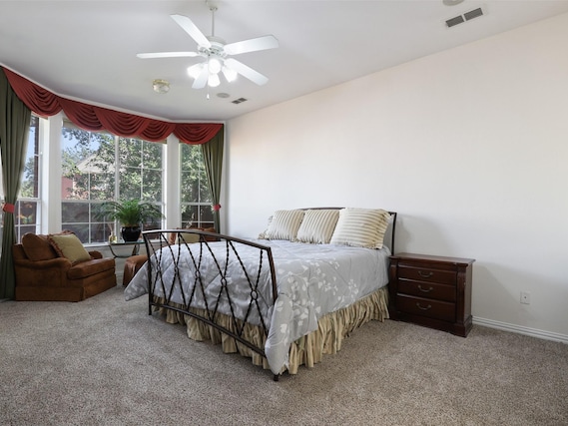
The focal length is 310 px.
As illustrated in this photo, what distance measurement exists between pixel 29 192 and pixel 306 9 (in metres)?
4.03

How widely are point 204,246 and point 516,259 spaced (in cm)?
273

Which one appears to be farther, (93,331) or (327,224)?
(327,224)

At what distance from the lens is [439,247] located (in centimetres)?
318

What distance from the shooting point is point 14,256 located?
3.39m

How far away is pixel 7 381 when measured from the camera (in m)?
1.78

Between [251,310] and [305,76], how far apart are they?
114 inches

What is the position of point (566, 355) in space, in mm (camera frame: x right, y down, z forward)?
(2023, 1025, 2314)

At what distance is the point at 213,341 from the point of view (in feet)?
7.77

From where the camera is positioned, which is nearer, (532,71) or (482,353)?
(482,353)

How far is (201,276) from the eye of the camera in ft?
7.93

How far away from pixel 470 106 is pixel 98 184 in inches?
194

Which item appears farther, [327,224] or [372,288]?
[327,224]

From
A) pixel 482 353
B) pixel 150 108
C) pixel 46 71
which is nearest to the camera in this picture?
pixel 482 353

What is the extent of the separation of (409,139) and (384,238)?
1113 mm

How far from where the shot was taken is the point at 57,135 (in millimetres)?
4175

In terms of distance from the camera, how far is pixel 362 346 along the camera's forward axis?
239 centimetres

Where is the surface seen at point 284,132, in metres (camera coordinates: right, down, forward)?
(-0.01, -1.21, 4.64)

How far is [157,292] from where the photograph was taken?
2863mm

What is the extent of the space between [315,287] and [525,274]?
1.93 metres

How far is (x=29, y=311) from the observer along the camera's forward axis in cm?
303

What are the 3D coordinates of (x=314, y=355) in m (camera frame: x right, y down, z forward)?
(0.21, 0.97, 2.11)

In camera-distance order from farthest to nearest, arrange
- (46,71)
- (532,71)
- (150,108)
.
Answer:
(150,108)
(46,71)
(532,71)
